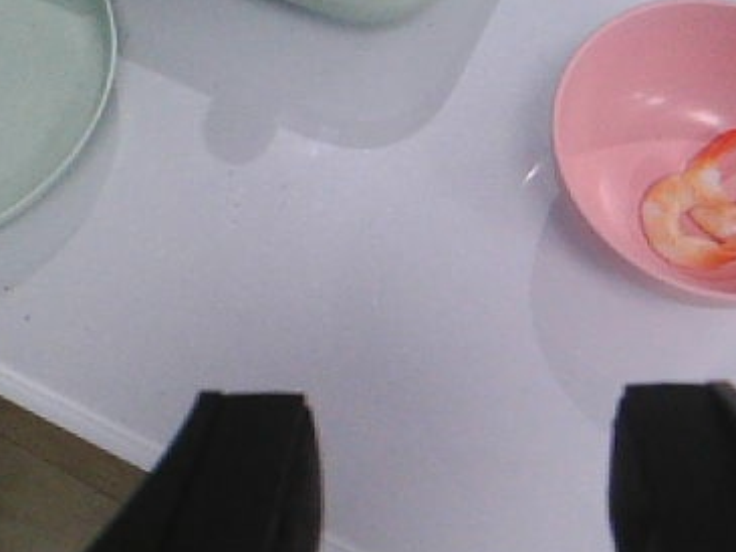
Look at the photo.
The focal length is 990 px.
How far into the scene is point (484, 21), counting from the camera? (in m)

0.458 m

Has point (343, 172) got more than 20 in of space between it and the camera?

no

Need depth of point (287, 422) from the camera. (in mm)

112 mm

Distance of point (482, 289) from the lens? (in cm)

41.1 cm

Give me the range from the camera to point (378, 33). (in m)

0.453 m

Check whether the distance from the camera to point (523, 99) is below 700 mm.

yes

